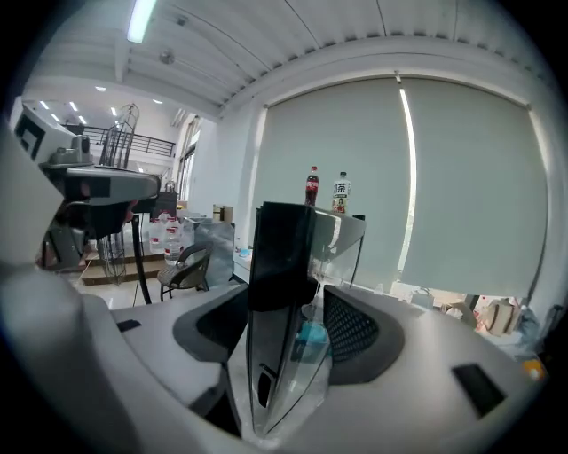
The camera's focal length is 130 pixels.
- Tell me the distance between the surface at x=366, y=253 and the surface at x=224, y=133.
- approximately 276.4 centimeters
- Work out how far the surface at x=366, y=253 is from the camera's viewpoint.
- approximately 104.5 centimeters
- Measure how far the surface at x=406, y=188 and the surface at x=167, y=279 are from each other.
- approximately 201.3 centimeters
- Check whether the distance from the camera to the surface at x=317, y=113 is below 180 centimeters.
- yes
